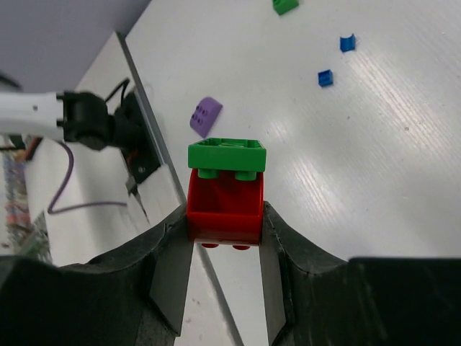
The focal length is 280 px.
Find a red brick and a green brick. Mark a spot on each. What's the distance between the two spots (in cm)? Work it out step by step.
Red brick: pixel (225, 205), depth ~ 12.2 cm
Green brick: pixel (226, 155), depth ~ 11.2 cm
Difference across the image ~ 2.1 cm
Depth difference = 12.2 - 11.2 = 1.0 cm
Total distance = sqrt(difference across the image**2 + depth difference**2) = sqrt(2.1**2 + 1.0**2) = 2.3 cm
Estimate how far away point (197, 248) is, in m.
0.450
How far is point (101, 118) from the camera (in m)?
0.472
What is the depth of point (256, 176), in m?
0.123
